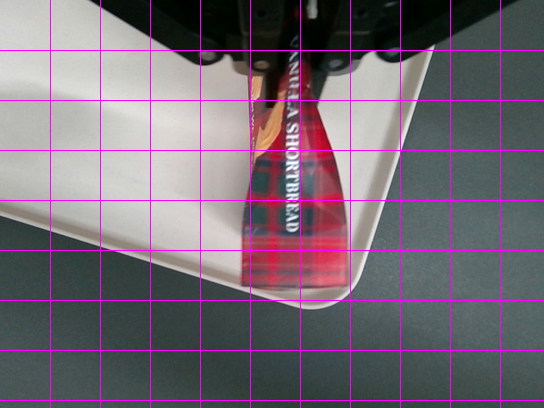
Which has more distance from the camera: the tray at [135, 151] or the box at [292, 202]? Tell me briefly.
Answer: Probably the tray.
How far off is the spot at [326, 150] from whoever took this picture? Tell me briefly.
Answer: I'd estimate 11.9 cm.
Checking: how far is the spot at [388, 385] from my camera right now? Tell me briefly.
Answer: 23.1 cm.
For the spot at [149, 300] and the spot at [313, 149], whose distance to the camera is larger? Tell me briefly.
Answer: The spot at [149, 300] is deeper.
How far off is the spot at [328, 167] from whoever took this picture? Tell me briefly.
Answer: 11.8 cm, roughly.
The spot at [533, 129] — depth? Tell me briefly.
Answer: It's about 21.6 cm away.
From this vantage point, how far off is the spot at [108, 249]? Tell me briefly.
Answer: The spot at [108, 249] sits about 23.3 cm away.
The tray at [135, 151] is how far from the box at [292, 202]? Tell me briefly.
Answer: 15.4 cm or so.
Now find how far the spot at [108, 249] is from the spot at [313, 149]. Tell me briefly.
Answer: About 18.2 cm, straight-line.
